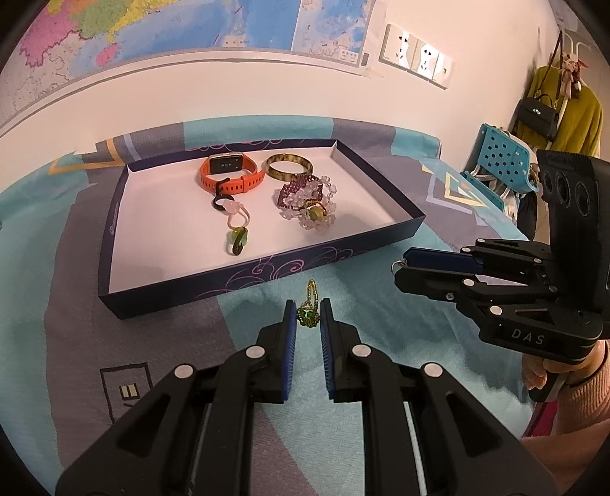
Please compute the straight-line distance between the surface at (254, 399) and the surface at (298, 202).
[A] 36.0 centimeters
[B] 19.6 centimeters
B
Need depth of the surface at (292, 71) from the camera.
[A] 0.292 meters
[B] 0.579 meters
A
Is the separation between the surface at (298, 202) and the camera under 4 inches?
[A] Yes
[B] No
B
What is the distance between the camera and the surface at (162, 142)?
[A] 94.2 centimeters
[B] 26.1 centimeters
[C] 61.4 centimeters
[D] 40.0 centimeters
B
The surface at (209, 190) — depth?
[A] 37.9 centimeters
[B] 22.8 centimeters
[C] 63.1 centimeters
B
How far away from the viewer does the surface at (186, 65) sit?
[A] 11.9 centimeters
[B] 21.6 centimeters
B
